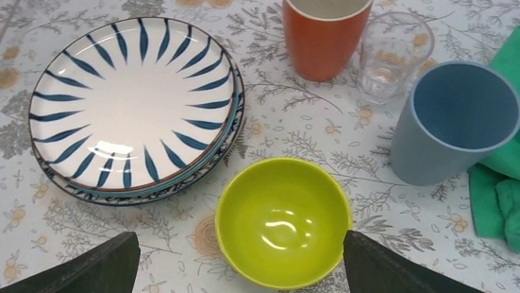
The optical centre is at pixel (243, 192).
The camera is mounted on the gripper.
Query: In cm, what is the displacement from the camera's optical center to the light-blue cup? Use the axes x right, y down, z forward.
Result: (18.6, -6.8, 31.2)
